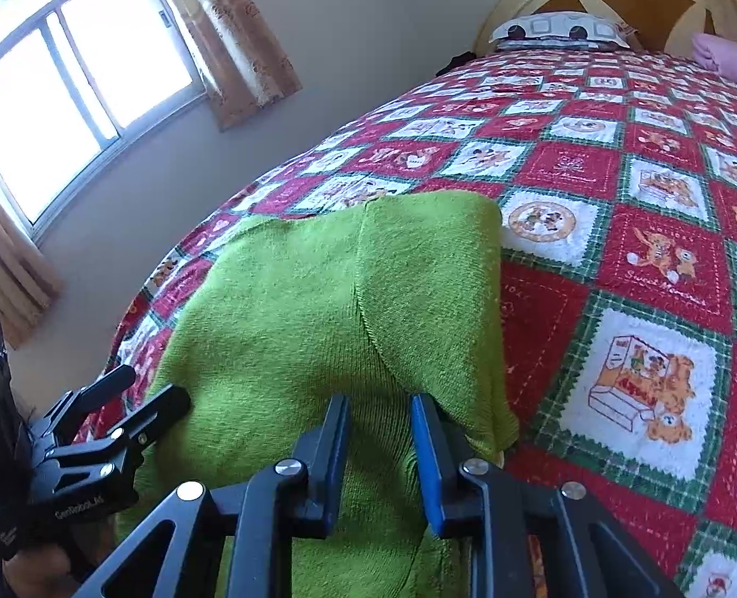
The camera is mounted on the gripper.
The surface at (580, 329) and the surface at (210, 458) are 18.4 centimetres apart.
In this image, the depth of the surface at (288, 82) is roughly 115.0 centimetres.
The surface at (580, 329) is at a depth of 13.8 centimetres.
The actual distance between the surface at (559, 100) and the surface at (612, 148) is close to 20.6 centimetres.
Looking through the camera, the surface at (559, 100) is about 36.2 centimetres away.
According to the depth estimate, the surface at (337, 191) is 36.8 centimetres from the camera.
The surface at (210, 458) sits 11.7 centimetres from the camera.
